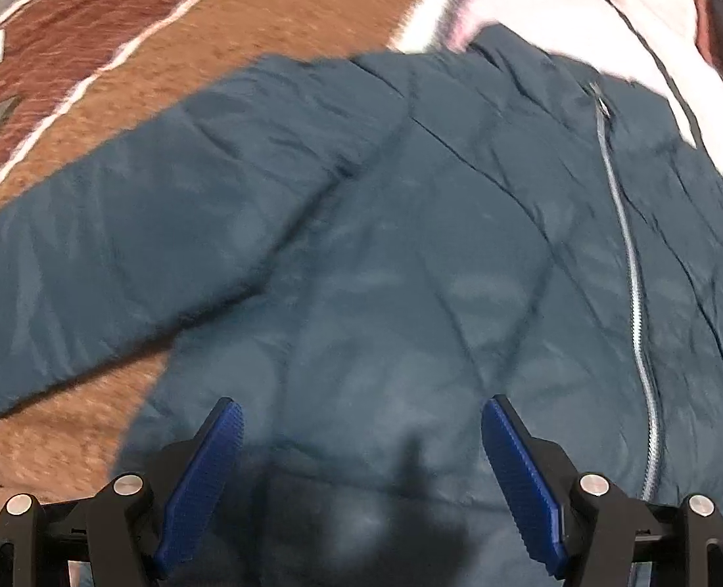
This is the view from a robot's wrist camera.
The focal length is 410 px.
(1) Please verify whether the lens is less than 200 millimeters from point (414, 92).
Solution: no
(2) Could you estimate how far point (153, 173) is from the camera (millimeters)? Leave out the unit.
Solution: 210
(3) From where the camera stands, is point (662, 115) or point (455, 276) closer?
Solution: point (455, 276)
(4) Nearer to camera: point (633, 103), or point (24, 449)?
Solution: point (24, 449)
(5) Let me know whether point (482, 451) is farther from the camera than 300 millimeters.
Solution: no
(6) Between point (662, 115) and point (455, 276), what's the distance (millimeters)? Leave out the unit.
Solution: 347
